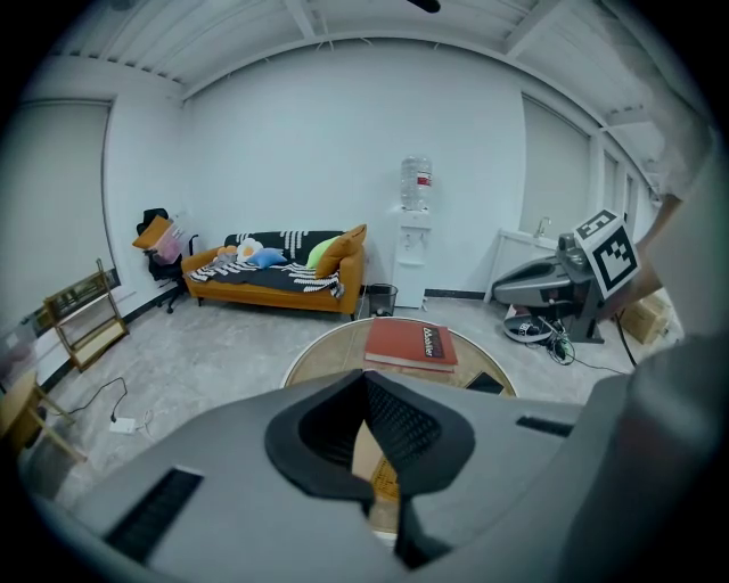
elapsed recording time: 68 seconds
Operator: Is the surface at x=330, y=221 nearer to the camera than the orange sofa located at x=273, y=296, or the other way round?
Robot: orange sofa located at x=273, y=296
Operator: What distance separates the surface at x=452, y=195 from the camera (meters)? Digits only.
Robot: 1.42
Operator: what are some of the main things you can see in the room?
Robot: sofa, water dispenser, round table, book, office chair, trash bin
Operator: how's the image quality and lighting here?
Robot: it's a fisheye view with dark corners, fairly even cool lighting and a slightly soft look.
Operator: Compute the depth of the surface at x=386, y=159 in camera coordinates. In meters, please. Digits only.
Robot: 1.34
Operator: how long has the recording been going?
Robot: 68 seconds
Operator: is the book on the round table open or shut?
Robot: shut
